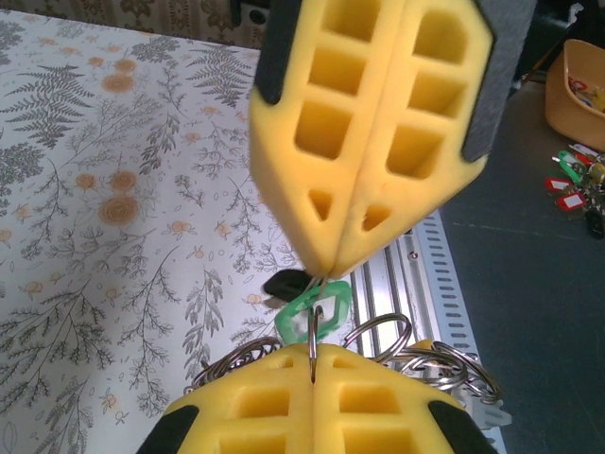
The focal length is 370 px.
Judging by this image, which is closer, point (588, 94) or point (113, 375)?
point (113, 375)

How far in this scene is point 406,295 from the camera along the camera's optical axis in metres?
0.408

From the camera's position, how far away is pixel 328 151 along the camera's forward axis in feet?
0.274

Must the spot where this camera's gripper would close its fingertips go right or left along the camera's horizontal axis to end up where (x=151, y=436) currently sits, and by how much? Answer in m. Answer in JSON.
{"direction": "left", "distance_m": 0.026}

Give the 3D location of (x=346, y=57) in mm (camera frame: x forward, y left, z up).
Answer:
(73, -8, 34)

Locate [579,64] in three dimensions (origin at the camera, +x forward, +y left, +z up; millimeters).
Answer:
(729, -547, 325)

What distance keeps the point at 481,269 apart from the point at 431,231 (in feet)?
0.244

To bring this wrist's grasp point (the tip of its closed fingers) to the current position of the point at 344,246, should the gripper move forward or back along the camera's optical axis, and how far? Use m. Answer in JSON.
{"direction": "back", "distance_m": 0.019}

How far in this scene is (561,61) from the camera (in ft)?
2.172

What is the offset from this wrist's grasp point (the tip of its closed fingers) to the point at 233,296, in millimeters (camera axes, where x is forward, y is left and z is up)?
(276, 75, -35)

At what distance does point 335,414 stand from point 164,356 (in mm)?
307

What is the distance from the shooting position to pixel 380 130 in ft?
0.241

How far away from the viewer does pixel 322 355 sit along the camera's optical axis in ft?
0.273

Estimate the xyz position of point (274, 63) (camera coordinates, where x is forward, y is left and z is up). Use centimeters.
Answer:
(7.2, 0.6, 3.2)

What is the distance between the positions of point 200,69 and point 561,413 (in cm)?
62.6

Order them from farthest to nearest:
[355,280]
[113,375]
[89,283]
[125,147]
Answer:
[125,147], [355,280], [89,283], [113,375]

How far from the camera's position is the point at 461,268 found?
17.45 inches

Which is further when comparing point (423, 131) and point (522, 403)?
point (522, 403)

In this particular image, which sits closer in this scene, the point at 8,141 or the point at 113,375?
the point at 113,375

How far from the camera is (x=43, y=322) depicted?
32.3 cm

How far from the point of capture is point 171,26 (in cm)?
64.0

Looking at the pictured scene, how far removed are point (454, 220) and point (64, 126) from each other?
505mm

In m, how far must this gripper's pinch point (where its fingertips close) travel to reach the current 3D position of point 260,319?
0.277

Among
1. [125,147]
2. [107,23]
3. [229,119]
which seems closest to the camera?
[125,147]

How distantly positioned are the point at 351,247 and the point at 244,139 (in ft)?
1.456

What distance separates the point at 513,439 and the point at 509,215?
0.932 ft

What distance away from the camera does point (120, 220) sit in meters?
0.392
